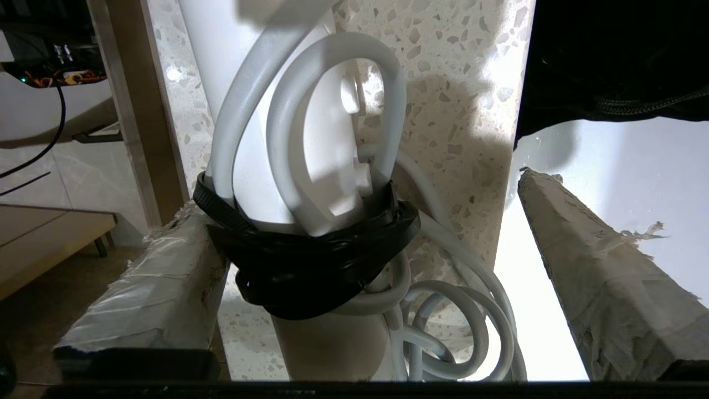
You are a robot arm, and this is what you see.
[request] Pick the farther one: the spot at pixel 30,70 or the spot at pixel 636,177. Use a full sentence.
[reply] Of the spot at pixel 30,70 and the spot at pixel 636,177, the one sitting further away is the spot at pixel 30,70.
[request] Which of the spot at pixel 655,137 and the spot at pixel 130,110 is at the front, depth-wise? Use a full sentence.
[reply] Between the spot at pixel 655,137 and the spot at pixel 130,110, the one more in the foreground is the spot at pixel 655,137.
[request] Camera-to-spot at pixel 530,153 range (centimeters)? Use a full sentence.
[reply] The spot at pixel 530,153 sits 28.3cm from the camera.
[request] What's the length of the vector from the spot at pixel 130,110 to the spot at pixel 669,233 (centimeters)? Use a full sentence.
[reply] The distance of the spot at pixel 130,110 from the spot at pixel 669,233 is about 71.2cm.
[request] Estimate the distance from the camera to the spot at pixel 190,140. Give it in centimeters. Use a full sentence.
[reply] In camera coordinates, the spot at pixel 190,140 has a depth of 15.6cm.
